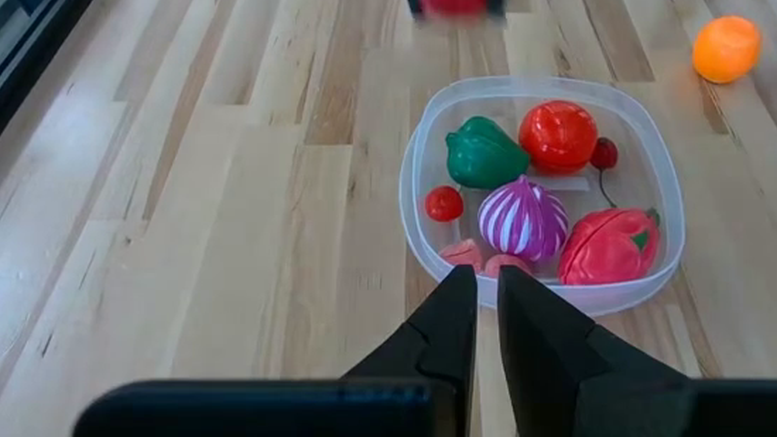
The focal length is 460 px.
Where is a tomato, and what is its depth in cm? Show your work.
Position in the image: (558, 135)
Edges: (519, 138), (598, 138)
Span in the image = 598 - 519 = 79 px
Real span ≈ 5.5 cm
Distance from the camera = focal length × real span / span in the image = 460 × 5.5 / 79 = 32.0 cm
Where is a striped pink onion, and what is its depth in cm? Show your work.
Position in the image: (523, 219)
Edges: (487, 197), (562, 246)
Span in the image = √((562 - 487)² + (246 - 197)²) = 90 px
Real span ≈ 5.6 cm
Distance from the camera = focal length × real span / span in the image = 460 × 5.6 / 90 = 28.6 cm
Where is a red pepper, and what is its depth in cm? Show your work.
Position in the image: (606, 245)
Edges: (565, 246), (657, 246)
Span in the image = 657 - 565 = 92 px
Real span ≈ 5.4 cm
Distance from the camera = focal length × real span / span in the image = 460 × 5.4 / 92 = 27.0 cm
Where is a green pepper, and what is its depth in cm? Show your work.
Position in the image: (483, 152)
Edges: (451, 176), (509, 137)
Span in the image = √((509 - 451)² + (176 - 137)²) = 70 px
Real span ≈ 4.8 cm
Distance from the camera = focal length × real span / span in the image = 460 × 4.8 / 70 = 31.5 cm
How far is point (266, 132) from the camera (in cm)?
37.0
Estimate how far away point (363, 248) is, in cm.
31.5
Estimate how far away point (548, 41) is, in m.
0.45
